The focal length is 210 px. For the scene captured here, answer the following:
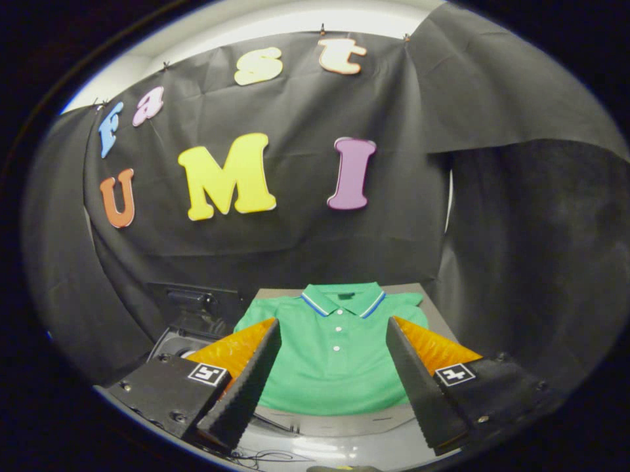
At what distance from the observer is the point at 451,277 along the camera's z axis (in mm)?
674

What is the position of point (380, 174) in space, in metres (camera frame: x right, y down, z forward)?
(0.218, -0.242, 0.662)

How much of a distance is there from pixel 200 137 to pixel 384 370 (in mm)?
882

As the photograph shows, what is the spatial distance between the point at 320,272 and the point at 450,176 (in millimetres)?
635

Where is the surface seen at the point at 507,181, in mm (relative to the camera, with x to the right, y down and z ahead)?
(482, -164, 348)

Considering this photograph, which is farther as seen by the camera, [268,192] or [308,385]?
[268,192]

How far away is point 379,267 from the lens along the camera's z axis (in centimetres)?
77.8

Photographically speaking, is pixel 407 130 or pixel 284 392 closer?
pixel 284 392

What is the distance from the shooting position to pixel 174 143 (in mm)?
605

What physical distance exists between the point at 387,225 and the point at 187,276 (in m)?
0.89

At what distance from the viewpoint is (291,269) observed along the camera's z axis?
0.80 meters

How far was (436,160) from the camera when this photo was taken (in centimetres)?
58.3

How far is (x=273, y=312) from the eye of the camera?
1.128ft

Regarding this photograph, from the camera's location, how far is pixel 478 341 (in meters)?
0.49

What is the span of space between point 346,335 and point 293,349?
7.9 centimetres

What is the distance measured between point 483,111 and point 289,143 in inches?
23.11

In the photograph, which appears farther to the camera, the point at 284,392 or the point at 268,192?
the point at 268,192

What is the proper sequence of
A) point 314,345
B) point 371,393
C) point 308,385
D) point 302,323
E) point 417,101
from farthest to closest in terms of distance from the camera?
point 417,101
point 302,323
point 314,345
point 308,385
point 371,393

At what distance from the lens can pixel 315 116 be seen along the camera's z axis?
592 millimetres

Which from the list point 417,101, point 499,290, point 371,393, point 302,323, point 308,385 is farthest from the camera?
point 417,101

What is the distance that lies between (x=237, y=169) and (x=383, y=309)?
0.65 meters

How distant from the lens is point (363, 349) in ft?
0.76

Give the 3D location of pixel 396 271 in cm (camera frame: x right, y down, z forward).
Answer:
(31.1, 15.9, 76.5)
